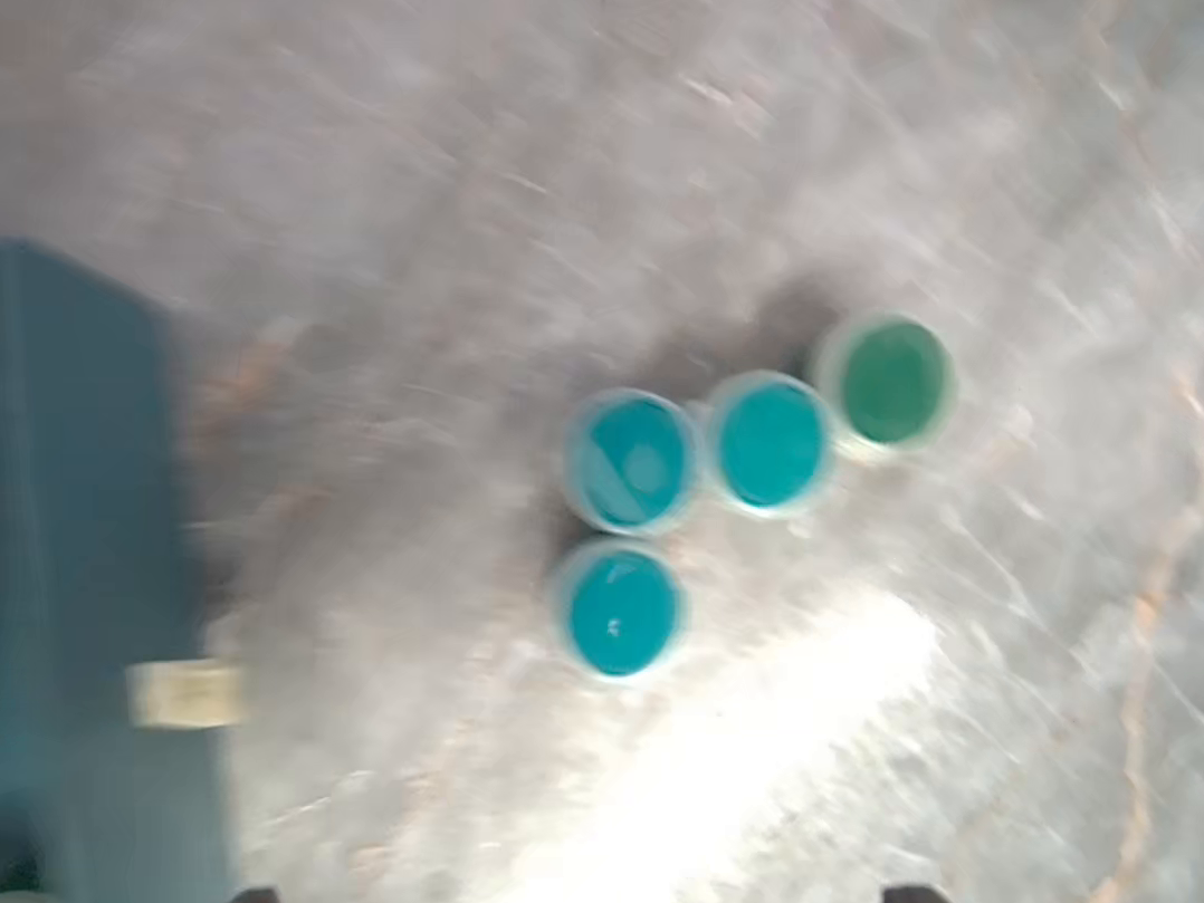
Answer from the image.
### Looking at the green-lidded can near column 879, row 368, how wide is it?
I'd say 3.2 centimetres.

